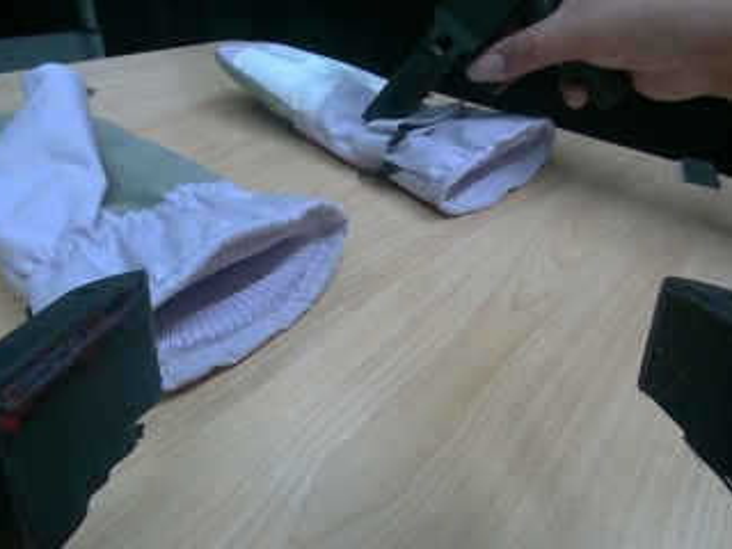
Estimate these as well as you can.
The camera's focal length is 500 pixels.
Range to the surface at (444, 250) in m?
approximately 0.246 m
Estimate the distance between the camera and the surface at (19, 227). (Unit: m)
approximately 0.173 m
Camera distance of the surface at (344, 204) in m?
approximately 0.275 m
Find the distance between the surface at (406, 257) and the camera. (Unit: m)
approximately 0.238 m
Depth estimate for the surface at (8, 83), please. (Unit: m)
approximately 0.404 m
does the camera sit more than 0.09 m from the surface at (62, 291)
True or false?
true
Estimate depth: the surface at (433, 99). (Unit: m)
approximately 0.447 m
